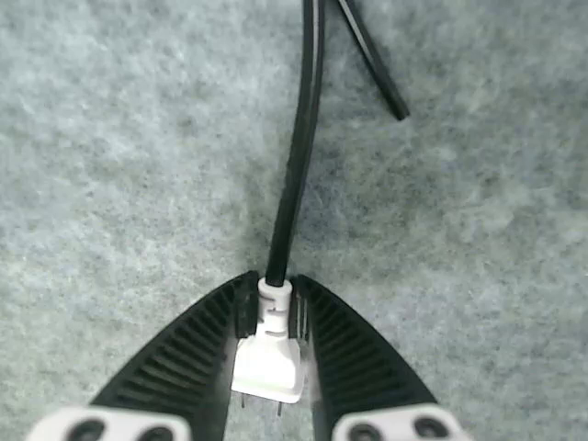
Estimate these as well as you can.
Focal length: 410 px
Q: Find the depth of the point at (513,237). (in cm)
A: 11.4 centimeters
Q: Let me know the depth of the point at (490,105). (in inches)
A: 3.9 inches
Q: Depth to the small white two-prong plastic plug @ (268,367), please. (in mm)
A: 128 millimeters
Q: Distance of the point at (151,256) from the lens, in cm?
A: 11.9 centimeters
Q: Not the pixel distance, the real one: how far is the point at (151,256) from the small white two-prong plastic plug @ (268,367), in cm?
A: 4.9 centimeters
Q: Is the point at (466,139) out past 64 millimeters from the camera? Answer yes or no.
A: yes
